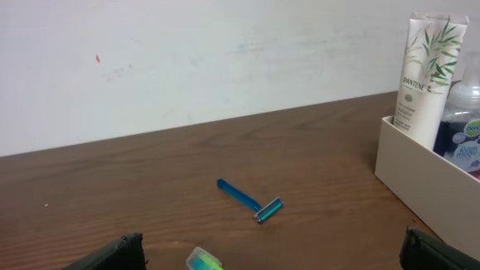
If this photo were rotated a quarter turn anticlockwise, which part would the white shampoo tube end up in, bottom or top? Top.
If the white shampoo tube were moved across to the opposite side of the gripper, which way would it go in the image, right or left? Left.
